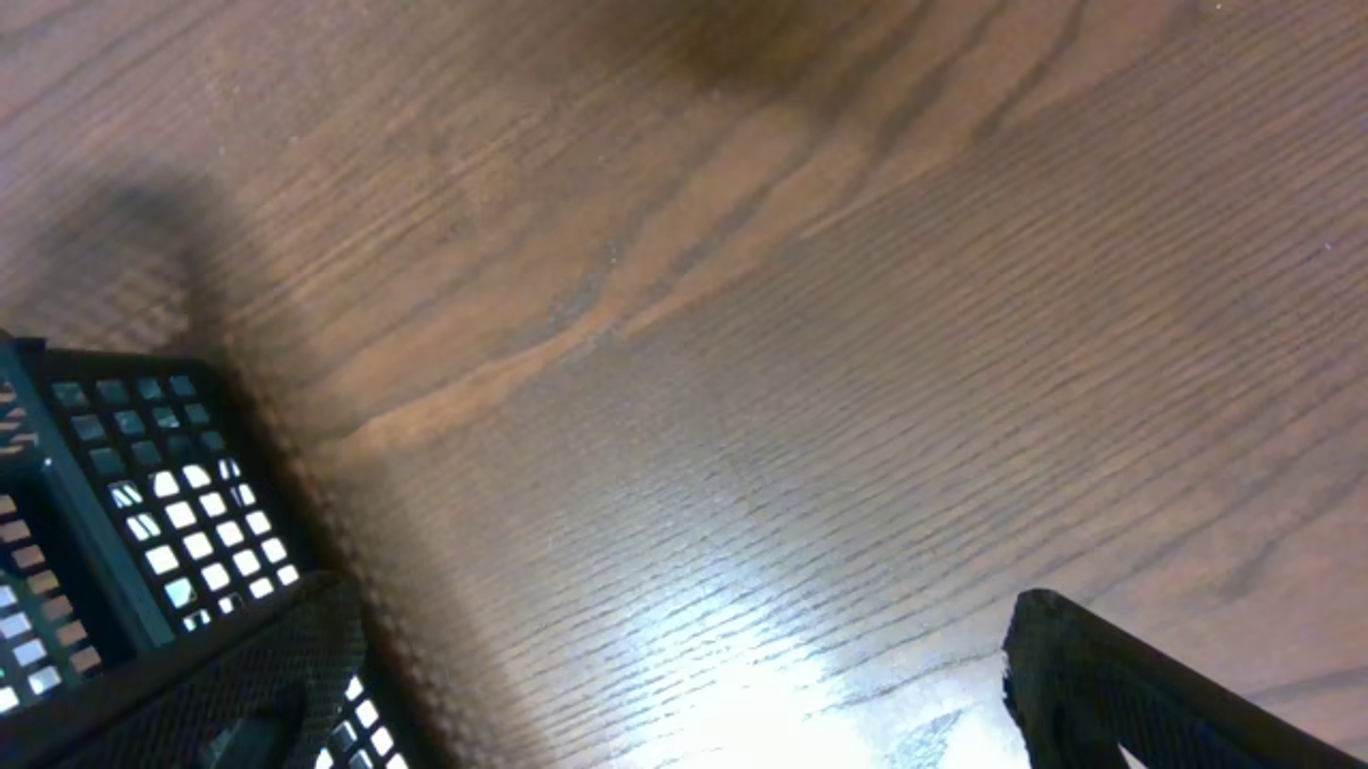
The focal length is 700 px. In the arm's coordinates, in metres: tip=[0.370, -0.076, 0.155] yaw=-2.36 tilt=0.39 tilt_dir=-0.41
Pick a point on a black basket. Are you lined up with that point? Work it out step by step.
Black basket: at (154, 537)
Spot straight below the gripper: (747, 446)
Gap right in the image: about -0.184 m
Gap up in the image: about -0.024 m
Image right, in the arm's axes = (cos(yaw), sin(yaw)) = (cos(-2.36), sin(-2.36)) = (-0.710, -0.704)
Image up, in the arm's axes = (-sin(yaw), cos(yaw)) = (0.704, -0.710)
Move = gap right * image right + gap up * image up = -0.184 * (-0.710, -0.704) + (-0.024) * (0.704, -0.710) = (0.114, 0.147) m
Target = tip + move = (0.370, -0.076) + (0.114, 0.147) = (0.484, 0.071) m
Distance to move = sqrt(0.114^2 + 0.147^2) = 0.186 m
Lined up (within 0.02 m)? 0.186 >= 0.02, so no
